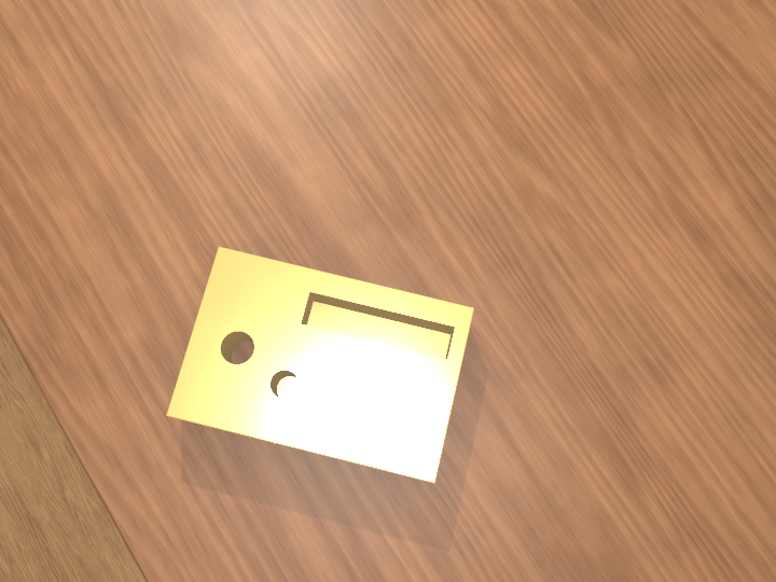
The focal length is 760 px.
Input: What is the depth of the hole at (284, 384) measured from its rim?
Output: 2.7 centimeters.
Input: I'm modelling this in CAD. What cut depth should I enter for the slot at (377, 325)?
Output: 2.4 centimeters.
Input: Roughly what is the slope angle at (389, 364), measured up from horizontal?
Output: 0°.
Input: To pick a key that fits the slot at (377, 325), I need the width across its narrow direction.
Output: 1.9 centimeters.
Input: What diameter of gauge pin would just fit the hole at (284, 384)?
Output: 1.5 centimeters.
